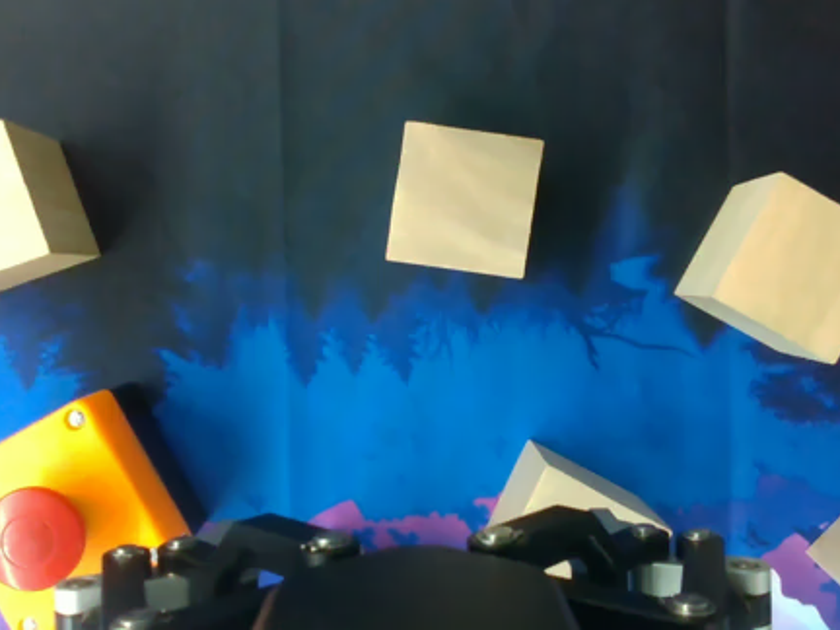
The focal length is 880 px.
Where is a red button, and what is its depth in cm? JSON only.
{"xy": [32, 531], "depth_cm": 33.2}
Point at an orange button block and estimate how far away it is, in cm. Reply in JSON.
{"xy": [59, 496], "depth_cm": 33.5}
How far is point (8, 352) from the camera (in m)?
0.417
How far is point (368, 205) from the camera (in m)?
0.420
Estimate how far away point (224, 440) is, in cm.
41.9
